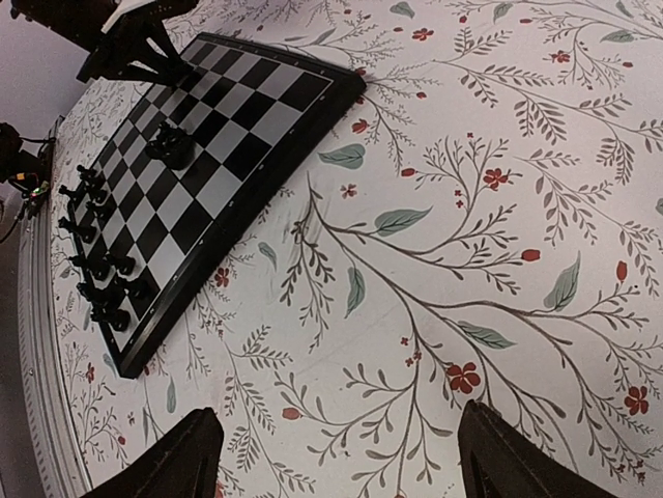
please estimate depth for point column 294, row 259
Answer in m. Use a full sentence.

Looking through the camera, point column 294, row 259 is about 0.212 m away.

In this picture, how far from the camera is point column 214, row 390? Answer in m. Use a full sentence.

In this image, the depth of point column 214, row 390 is roughly 0.203 m.

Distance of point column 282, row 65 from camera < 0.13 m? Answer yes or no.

no

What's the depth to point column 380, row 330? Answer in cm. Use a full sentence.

From the viewpoint of this photo, point column 380, row 330 is 17.6 cm away.

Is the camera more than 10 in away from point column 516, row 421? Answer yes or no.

no

